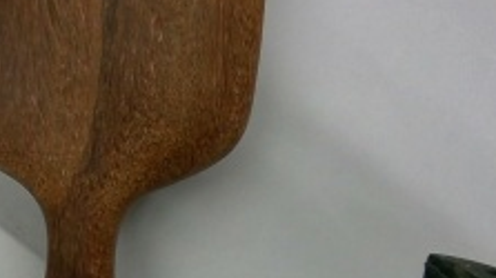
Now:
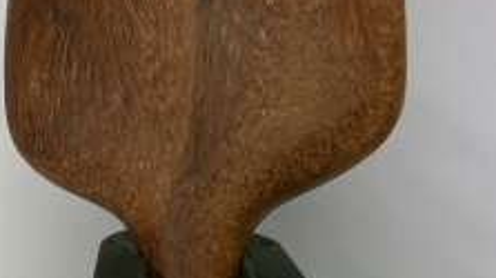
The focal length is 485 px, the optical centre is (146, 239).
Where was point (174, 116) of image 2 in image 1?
moved
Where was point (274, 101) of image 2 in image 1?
moved
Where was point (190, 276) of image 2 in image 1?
moved
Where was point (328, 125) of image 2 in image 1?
moved
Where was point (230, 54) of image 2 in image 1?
moved
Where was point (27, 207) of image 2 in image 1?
out of view
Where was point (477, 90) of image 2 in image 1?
out of view
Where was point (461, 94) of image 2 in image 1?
out of view
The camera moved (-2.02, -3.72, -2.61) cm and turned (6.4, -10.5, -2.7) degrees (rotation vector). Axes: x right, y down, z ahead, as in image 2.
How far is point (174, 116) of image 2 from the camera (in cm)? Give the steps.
In image 1: it moved, so can't triangulate
Estimated depth ≈ 7.8 cm
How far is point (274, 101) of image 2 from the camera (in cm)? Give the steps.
In image 1: it moved, so can't triangulate
Estimated depth ≈ 7.6 cm
